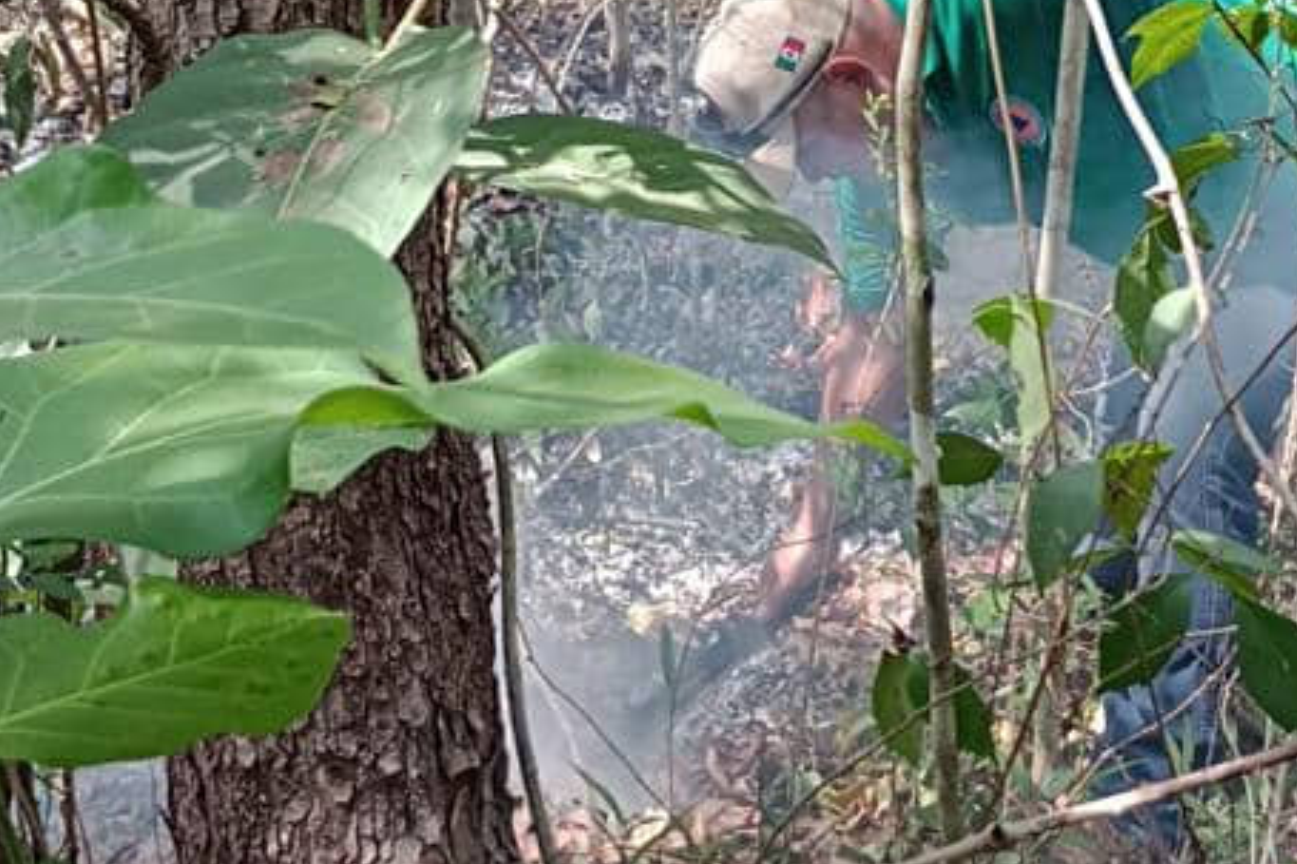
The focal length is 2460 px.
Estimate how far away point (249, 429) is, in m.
0.980
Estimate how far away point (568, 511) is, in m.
3.790
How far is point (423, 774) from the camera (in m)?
2.020
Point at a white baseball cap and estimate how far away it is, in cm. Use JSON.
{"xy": [768, 61], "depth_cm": 323.8}
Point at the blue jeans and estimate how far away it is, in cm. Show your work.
Position in the image: (1212, 494)
Opposite edges: (1130, 828), (1275, 249)
Size in the image = √((1275 − 1130)² + (828 − 249)²) = 597 px
True size ≈ 68.7 cm
Distance from the camera = focal length × true size ÷ size in the image = 2460 × 68.7 ÷ 597 = 283.1 cm
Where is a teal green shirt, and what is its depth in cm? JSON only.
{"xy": [1178, 101], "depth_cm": 305.9}
